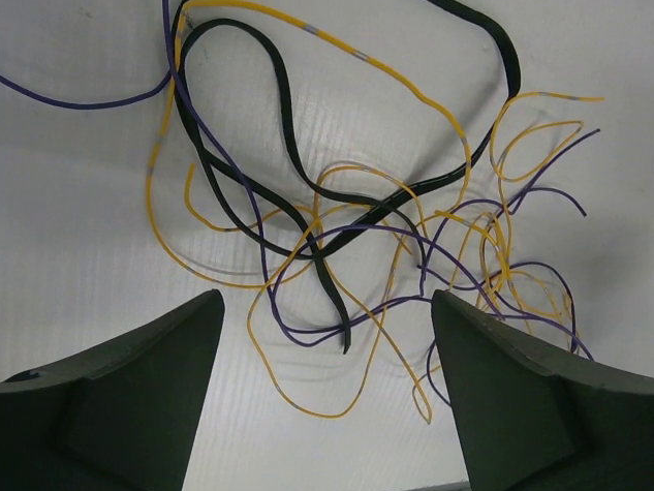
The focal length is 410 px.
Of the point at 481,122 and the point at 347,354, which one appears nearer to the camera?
the point at 481,122

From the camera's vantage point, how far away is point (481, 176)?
0.222 meters

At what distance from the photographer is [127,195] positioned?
0.165 meters

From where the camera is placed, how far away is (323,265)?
0.205 meters

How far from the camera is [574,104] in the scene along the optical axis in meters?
0.227

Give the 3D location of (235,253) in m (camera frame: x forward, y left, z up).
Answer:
(0.190, 0.043, -0.004)

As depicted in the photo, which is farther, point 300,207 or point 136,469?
point 300,207

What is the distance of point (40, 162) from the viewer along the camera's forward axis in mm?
150

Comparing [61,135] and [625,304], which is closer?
[61,135]

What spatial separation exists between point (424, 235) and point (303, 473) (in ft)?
0.583

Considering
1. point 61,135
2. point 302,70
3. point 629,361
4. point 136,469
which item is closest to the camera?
point 136,469

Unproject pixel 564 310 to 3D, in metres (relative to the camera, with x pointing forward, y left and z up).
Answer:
(0.295, -0.176, -0.048)

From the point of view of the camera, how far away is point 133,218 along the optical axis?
16.9cm

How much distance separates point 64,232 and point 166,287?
0.153 feet

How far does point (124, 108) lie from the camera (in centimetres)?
15.3

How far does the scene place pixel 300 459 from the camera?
25.8 cm

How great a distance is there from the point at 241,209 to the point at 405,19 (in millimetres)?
110

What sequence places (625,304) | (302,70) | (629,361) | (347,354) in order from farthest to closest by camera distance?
(629,361) > (625,304) > (347,354) > (302,70)

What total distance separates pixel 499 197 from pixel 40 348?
9.56 inches

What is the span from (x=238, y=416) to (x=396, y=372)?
101mm

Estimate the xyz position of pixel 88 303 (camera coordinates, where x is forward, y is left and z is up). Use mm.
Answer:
(175, 104, -25)

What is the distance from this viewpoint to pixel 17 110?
0.142m

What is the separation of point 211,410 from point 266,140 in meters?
0.147
